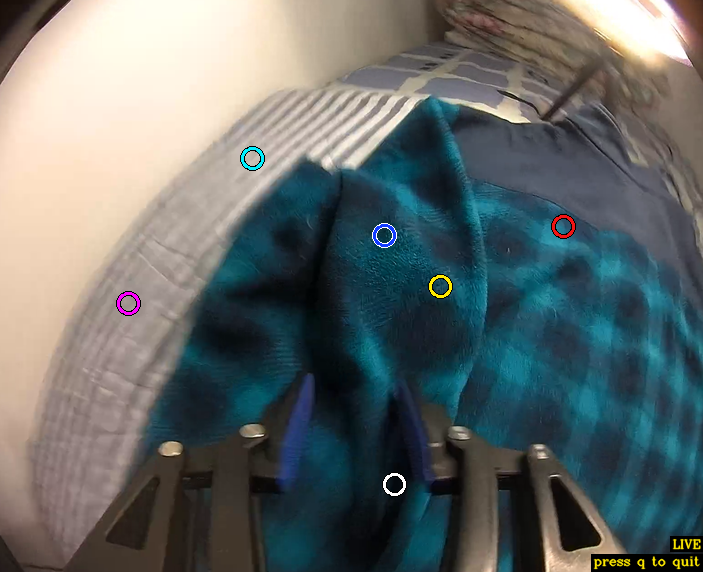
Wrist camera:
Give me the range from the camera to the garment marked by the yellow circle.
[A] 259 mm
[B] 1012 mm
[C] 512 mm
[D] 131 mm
[D] 131 mm

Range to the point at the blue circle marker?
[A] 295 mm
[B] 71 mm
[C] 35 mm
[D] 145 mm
[D] 145 mm

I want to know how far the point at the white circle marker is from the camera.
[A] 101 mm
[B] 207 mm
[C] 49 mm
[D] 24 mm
[A] 101 mm

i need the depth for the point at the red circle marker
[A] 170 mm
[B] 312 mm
[A] 170 mm

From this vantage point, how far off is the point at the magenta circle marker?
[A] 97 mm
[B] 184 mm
[B] 184 mm

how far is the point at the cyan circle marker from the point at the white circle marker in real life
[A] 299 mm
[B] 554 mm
[A] 299 mm

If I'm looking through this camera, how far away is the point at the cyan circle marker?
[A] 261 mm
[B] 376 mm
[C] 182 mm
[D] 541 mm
[A] 261 mm

